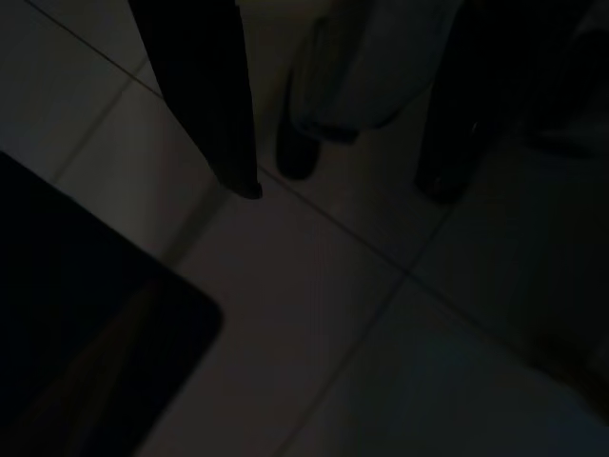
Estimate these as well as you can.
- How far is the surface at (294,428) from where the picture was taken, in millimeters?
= 612
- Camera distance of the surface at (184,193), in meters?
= 0.640
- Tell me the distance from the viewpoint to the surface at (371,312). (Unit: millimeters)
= 613
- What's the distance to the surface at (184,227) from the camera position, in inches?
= 25.1
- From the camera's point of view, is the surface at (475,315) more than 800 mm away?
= No
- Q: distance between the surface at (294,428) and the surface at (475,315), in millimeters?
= 338
